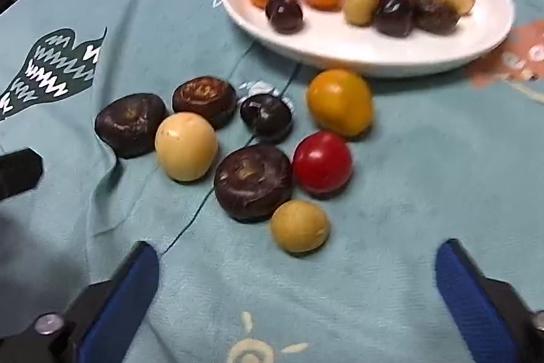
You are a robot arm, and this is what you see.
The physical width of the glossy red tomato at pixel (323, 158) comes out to 1.2 inches.
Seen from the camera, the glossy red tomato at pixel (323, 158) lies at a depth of 7.4 inches.
